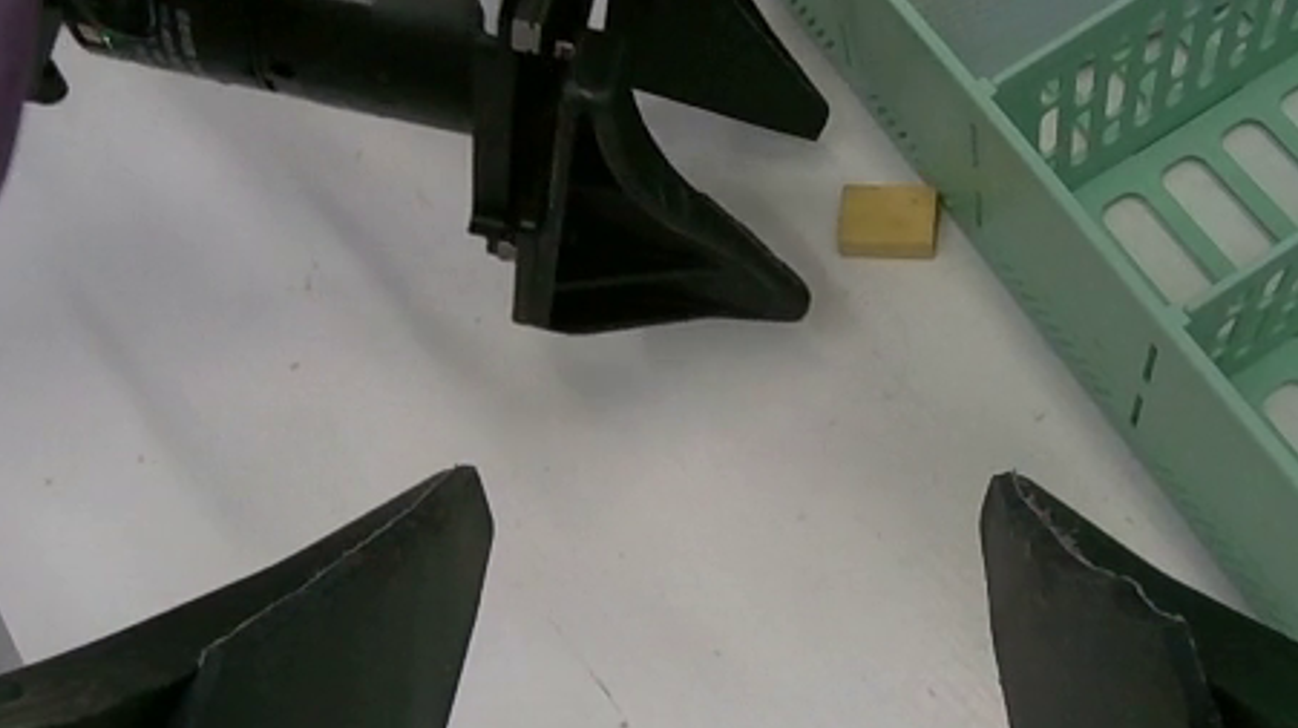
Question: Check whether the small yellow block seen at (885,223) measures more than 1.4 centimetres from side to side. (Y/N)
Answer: Y.

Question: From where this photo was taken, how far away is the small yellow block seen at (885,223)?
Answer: 37.3 centimetres.

